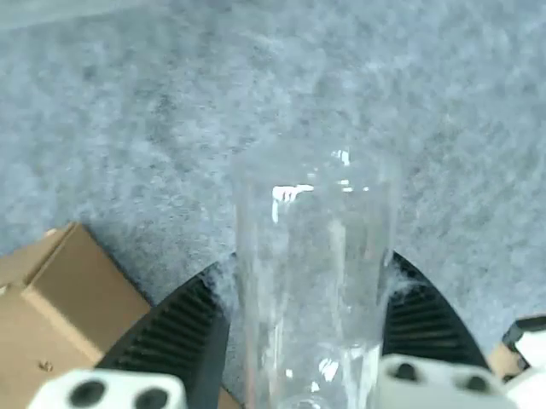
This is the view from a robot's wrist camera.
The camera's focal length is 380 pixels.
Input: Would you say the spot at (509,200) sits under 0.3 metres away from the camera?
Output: Yep
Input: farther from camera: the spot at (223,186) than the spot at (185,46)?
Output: Yep
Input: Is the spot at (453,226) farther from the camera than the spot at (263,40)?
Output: Yep
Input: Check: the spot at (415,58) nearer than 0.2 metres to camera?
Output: Yep
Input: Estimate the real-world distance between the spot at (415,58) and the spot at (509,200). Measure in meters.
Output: 0.077 metres
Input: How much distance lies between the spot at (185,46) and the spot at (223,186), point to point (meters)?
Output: 0.053 metres
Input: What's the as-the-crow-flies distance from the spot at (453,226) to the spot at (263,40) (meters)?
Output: 0.112 metres
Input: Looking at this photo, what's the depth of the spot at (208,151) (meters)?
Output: 0.148 metres
